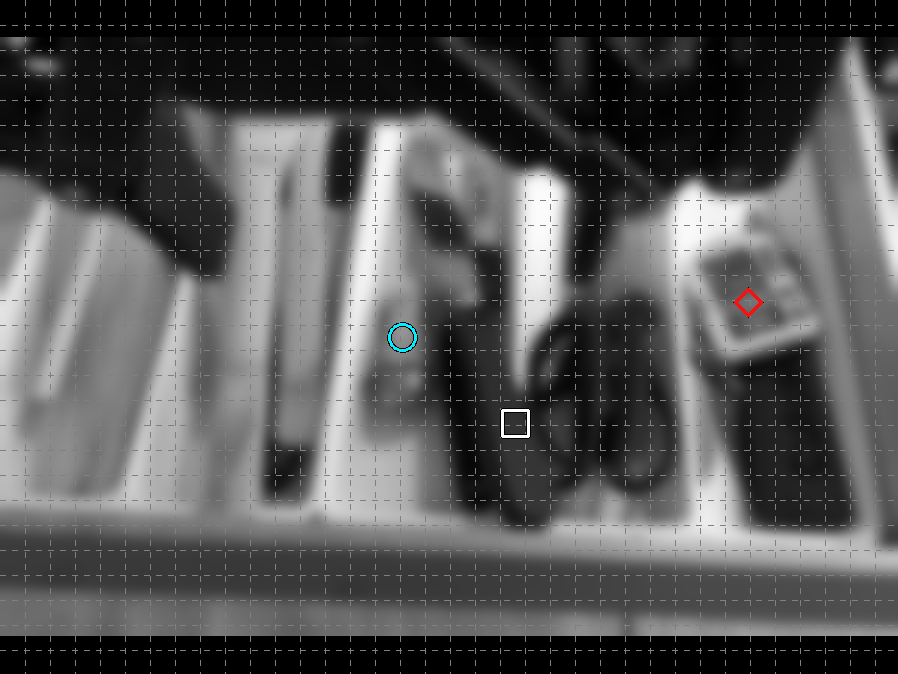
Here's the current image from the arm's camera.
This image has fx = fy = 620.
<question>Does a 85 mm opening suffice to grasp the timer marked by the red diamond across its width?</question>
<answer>Yes.</answer>
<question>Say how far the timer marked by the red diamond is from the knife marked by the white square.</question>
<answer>171 mm.</answer>
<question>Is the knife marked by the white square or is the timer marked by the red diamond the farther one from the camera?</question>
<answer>The timer.</answer>
